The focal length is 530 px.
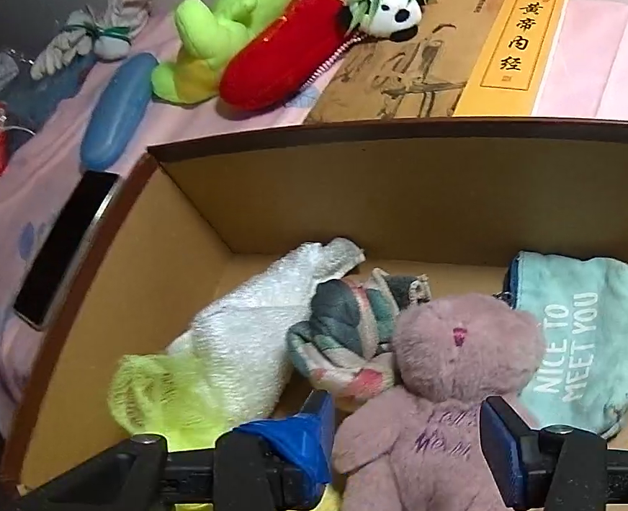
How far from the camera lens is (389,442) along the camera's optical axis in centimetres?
22.4

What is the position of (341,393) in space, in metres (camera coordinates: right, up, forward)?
(0.011, -0.063, 0.241)

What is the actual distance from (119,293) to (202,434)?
0.099 metres

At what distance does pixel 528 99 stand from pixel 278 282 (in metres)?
0.215

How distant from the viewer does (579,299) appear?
0.246m

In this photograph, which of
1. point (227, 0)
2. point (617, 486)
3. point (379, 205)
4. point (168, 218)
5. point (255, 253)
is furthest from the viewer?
point (227, 0)

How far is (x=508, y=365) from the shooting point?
0.211 metres

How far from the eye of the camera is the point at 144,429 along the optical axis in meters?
0.239

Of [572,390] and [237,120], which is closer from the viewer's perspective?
[572,390]

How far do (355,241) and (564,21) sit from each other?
0.281m

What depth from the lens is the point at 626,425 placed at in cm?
21.6

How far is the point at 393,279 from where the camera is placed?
0.896 ft

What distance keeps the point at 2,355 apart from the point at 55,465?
30.1 centimetres

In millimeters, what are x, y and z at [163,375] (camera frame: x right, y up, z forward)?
(-73, -56, 245)

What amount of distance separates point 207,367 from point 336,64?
317 mm

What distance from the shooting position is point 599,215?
23.1 cm

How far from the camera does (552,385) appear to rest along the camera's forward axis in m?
0.230

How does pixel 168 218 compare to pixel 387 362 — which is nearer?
pixel 387 362

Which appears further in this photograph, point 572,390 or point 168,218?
point 168,218

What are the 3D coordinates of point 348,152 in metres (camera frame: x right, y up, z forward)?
(0.016, 0.050, 0.259)

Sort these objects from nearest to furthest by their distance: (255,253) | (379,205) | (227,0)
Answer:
(379,205)
(255,253)
(227,0)

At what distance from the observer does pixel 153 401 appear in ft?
0.795

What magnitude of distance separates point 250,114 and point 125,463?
447mm
